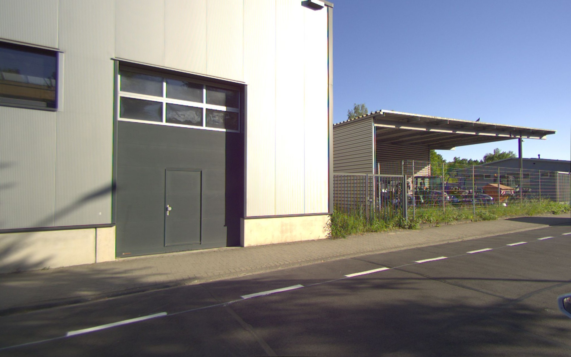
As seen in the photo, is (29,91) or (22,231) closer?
(22,231)

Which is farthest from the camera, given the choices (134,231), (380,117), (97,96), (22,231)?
(380,117)

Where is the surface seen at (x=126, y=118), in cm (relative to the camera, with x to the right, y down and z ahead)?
(-372, -138, 676)

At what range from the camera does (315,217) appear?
913 centimetres

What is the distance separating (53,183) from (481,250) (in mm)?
9510

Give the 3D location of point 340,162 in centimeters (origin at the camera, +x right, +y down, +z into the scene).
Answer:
(283, -92, 1557)

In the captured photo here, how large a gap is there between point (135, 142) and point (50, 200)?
6.58 feet

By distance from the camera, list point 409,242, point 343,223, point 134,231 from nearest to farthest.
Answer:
point 134,231 < point 409,242 < point 343,223

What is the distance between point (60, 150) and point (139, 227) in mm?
2210

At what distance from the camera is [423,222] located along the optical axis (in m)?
12.0

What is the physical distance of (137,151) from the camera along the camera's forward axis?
6.89 meters

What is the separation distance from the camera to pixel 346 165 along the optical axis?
598 inches

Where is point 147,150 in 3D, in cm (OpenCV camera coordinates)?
(-334, -69, 697)

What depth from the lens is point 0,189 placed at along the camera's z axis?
5.46m

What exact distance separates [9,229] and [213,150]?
14.2 ft

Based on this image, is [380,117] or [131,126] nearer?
[131,126]

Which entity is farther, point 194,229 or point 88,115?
point 194,229

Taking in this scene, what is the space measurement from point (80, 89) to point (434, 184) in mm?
13157

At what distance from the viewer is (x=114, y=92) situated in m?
6.58

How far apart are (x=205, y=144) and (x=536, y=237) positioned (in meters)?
10.1

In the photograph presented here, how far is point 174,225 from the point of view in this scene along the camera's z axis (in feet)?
23.7

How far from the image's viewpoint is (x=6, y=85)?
53.5 ft

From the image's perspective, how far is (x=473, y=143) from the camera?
27979 millimetres
